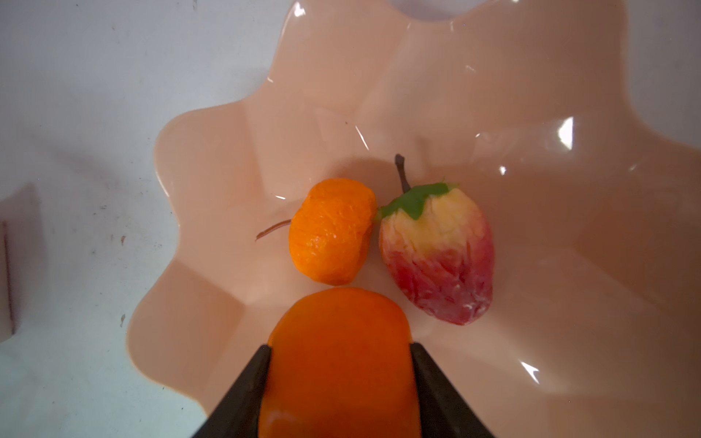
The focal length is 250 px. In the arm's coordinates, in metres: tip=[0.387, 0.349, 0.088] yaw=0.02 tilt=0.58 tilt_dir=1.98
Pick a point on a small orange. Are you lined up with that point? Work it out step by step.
Small orange: at (332, 222)
Where the gripper would land: (335, 358)
Offset right in the image: about -0.006 m
Offset up in the image: about 0.050 m
Image right, in the arm's axes = (cos(yaw), sin(yaw)) = (cos(0.02), sin(0.02)) = (1.000, 0.020)
Image up, in the arm's axes = (-sin(yaw), cos(yaw)) = (-0.020, 1.000)
Move = offset right * image right + offset up * image up = -0.006 * (1.000, 0.020) + 0.050 * (-0.020, 1.000) = (-0.007, 0.050) m
Target = tip + move = (0.387, 0.349) + (-0.007, 0.050) = (0.380, 0.399) m
Length of the move = sqrt((-0.007)^2 + 0.050^2) = 0.050 m
Lined up (within 0.02 m)? 0.050 >= 0.02, so no
